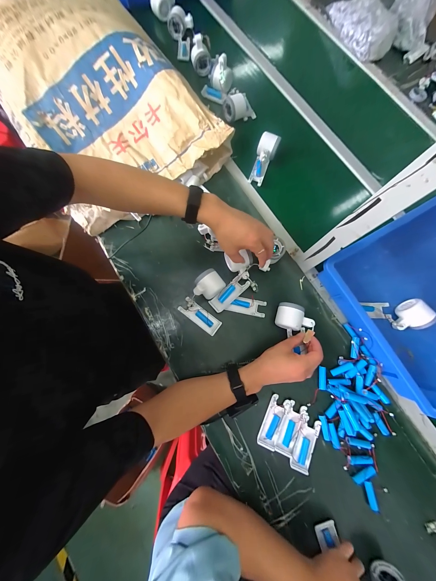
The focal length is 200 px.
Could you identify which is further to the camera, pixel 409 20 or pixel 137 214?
pixel 409 20

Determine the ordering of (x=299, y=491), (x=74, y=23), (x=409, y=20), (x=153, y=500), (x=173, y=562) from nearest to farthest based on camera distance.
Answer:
(x=173, y=562)
(x=299, y=491)
(x=74, y=23)
(x=409, y=20)
(x=153, y=500)

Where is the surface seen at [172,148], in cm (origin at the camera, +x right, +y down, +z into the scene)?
(-12.4, -38.3, 52.6)

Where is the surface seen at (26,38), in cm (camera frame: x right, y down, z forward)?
(-51.0, -67.0, 51.8)

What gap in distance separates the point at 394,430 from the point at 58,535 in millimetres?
616

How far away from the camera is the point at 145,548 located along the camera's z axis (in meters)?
0.96

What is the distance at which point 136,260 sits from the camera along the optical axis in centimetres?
50.5

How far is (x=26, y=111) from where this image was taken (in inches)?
20.54

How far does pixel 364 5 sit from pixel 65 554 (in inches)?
107.53

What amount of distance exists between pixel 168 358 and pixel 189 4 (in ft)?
4.49

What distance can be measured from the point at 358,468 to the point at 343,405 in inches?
5.46

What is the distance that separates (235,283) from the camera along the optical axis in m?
0.47

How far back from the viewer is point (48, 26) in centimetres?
52.2

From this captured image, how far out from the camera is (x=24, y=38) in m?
0.52

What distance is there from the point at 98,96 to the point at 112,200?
1.477 ft

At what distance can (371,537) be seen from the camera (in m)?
0.41

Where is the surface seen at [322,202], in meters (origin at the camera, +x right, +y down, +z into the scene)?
(0.386, -0.325, 0.721)

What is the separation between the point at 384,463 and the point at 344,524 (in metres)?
0.16

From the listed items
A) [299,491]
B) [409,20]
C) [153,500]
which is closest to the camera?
[299,491]

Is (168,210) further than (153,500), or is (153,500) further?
(153,500)

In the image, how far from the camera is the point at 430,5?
2.383ft

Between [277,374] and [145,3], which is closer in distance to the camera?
[277,374]

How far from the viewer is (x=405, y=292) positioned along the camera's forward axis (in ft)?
1.72
